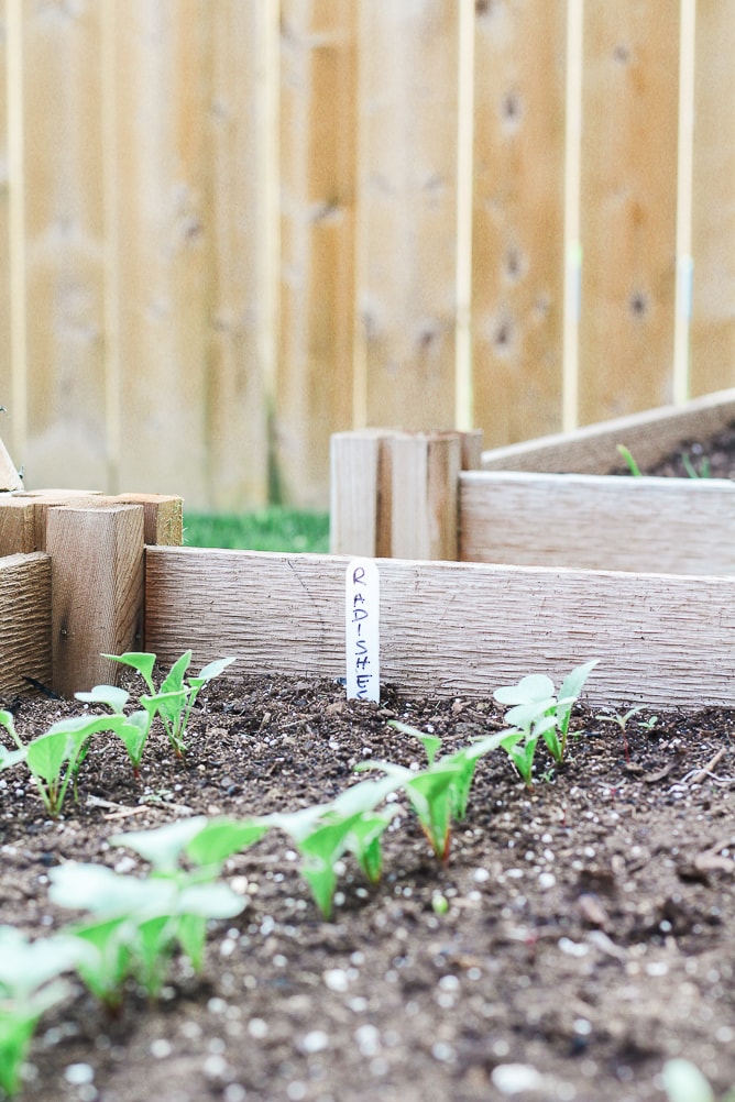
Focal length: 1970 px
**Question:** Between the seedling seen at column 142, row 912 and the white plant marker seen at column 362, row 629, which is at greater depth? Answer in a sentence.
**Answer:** The white plant marker is further.

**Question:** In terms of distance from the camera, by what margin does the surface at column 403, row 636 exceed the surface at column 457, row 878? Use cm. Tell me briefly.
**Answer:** 25 cm, approximately.

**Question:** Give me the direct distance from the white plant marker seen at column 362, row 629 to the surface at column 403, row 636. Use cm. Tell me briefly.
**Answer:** Roughly 3 cm in a straight line.

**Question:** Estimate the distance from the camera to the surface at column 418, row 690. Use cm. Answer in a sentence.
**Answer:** The depth is 114 cm.

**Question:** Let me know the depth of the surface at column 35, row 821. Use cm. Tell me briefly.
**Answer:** Around 97 cm.

